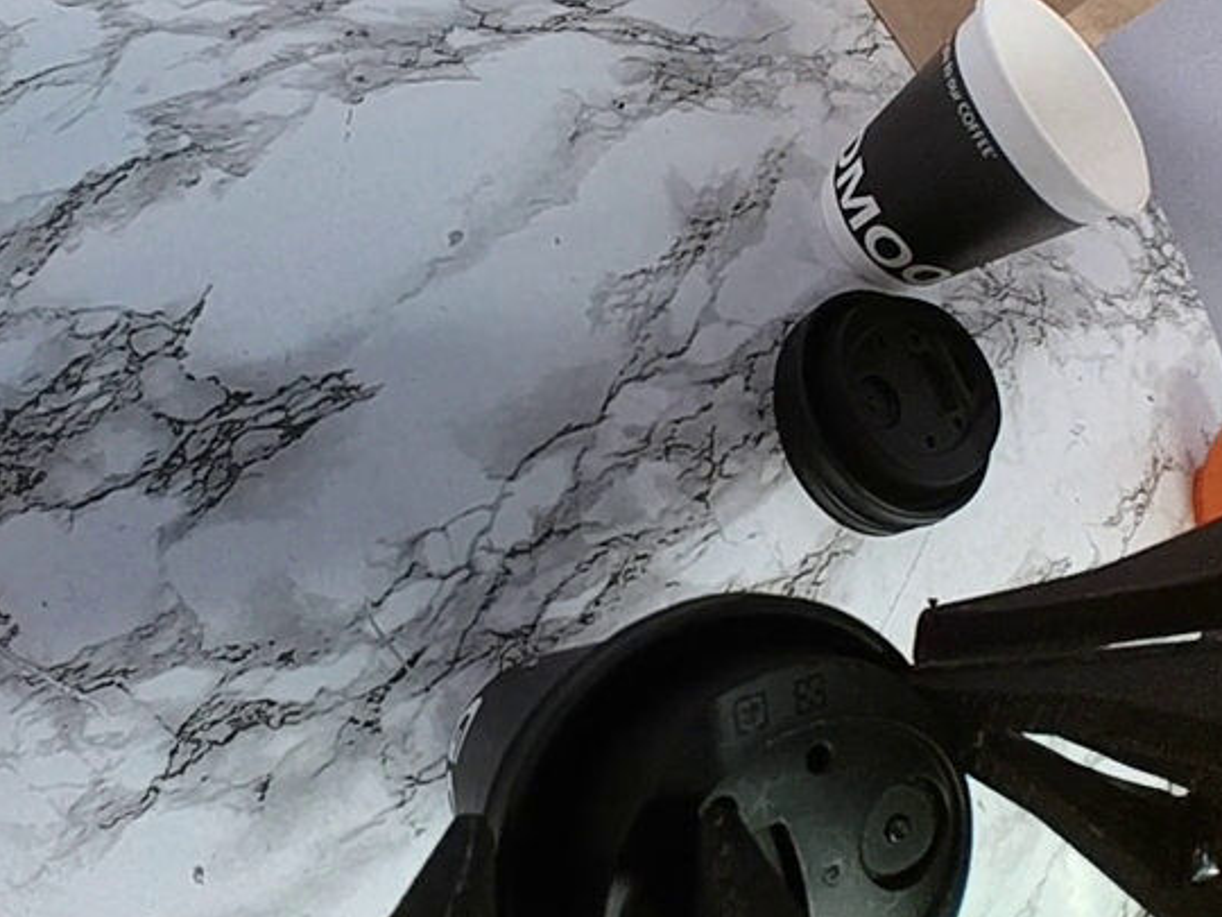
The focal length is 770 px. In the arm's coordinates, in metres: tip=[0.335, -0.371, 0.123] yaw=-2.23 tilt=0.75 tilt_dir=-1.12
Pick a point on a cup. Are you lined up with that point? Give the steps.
Cup: at (1010, 148)
Going straight down, the gripper lands at: (595, 845)
Offset right in the picture ≈ 0.146 m
Offset up in the picture ≈ 0.161 m
Picture right, in the arm's axes = (cos(yaw), sin(yaw)) = (cos(-2.23), sin(-2.23)) = (-0.612, -0.790)
Picture up, in the arm's axes = (-sin(yaw), cos(yaw)) = (0.790, -0.612)
Move = offset right × picture right + offset up × picture up = 0.146 × (-0.612, -0.790) + 0.161 × (0.790, -0.612) = (0.038, -0.214) m
Goal = tip + move = (0.335, -0.371) + (0.038, -0.214) = (0.373, -0.585) m
Length of the move = √(0.038² + (-0.214)²) = 0.217 m
Lined up (within 0.02 m)? 0.217 ≥ 0.02, so no
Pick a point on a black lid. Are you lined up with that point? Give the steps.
Black lid: at (888, 410)
Going straight down, the gripper lands at: (595, 845)
Offset right in the picture ≈ 0.143 m
Offset up in the picture ≈ 0.095 m
Picture right, in the arm's axes = (cos(yaw), sin(yaw)) = (cos(-2.23), sin(-2.23)) = (-0.612, -0.790)
Picture up, in the arm's axes = (-sin(yaw), cos(yaw)) = (0.790, -0.612)
Move = offset right × picture right + offset up × picture up = 0.143 × (-0.612, -0.790) + 0.095 × (0.790, -0.612) = (-0.012, -0.171) m
Goal = tip + move = (0.335, -0.371) + (-0.012, -0.171) = (0.323, -0.542) m
Length of the move = √((-0.012)² + (-0.171)²) = 0.171 m
Lined up (within 0.02 m)? 0.171 ≥ 0.02, so no
